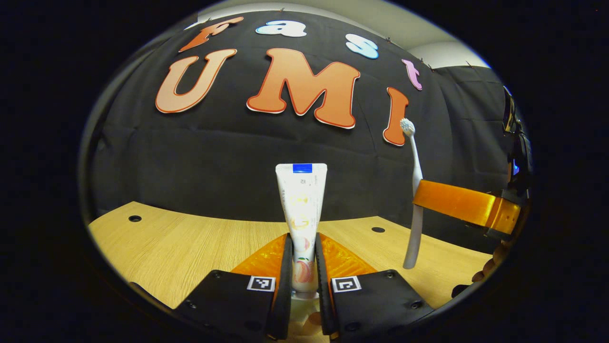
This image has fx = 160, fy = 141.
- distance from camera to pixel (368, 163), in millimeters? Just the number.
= 564
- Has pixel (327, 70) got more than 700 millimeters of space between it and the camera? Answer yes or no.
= no
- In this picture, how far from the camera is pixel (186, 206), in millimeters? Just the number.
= 394
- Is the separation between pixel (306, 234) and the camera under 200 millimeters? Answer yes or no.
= yes
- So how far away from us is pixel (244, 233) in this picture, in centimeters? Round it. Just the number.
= 39
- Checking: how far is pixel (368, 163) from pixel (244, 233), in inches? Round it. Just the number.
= 21
